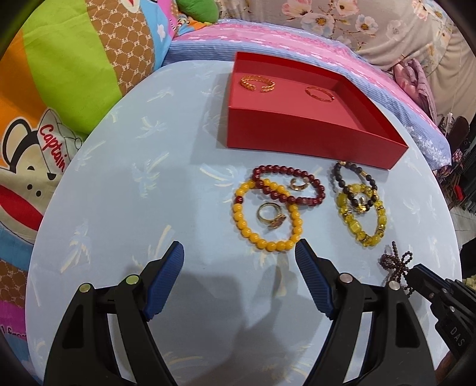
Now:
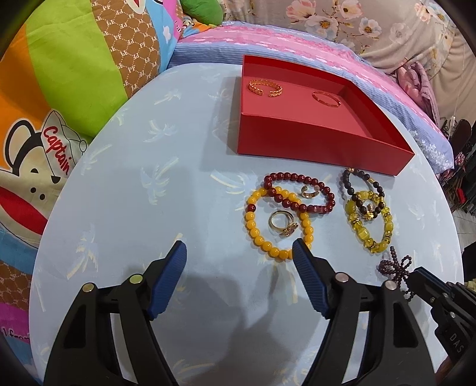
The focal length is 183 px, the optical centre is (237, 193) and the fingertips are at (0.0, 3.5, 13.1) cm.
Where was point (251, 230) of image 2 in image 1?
[238, 222]
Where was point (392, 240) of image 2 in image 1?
[386, 234]
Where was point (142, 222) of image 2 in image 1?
[132, 216]
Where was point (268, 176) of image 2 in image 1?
[257, 168]
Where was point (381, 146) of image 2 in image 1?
[374, 139]
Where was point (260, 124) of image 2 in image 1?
[250, 118]
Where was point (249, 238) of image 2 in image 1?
[236, 230]
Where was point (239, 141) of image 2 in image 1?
[228, 135]
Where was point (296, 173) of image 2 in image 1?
[285, 165]
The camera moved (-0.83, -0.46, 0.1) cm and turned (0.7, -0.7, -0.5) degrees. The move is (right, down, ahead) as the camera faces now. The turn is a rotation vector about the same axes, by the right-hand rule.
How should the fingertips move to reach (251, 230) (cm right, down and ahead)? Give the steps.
Same point in image 1: (238, 222)
Lens distortion: small
Without the rotation = (238, 222) rotated by (-0.7, 0.7, 0.5) degrees = (240, 224)
Parallax in x = 240 − 251 = -11 px
Pixels from centre = 240 − 237 = 3 px
Depth = (focal length × move right − pixels from centre × move ahead) / parallax = (183 × (-0.83) − 3 × 0.1) / (-11) = (-151.89 − 0.3) / (-11) = -152.19 / (-11) = 13.8 cm
Right of the camera = (x − centre x) × depth / focal length = (251 − 237) × 13.8 / 183 = 1.1 cm
Down from the camera = (y − centre y) × depth / focal length = (230 − 193) × 13.8 / 183 = 2.8 cm
From the fingertips = (right, down, depth) − fingertips = (1.1, 2.8, 13.8) − (0.0, 3.5, 13.1) = (1.1, -0.7, 0.7) cm
Between the fingers? maybe
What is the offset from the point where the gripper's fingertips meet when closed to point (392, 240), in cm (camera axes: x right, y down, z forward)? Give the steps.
Same point in image 1: (386, 234)
Lens distortion: too large to triangulate
Depth ≈ 14.5 cm
Right of the camera ≈ 17.3 cm
Down from the camera ≈ 5.4 cm
From the fingertips = (right, down, depth) − fingertips = (17.3, 5.4, 14.5) − (0.0, 3.5, 13.1) = (17.3, 1.9, 1.4) cm
Between the fingers? no
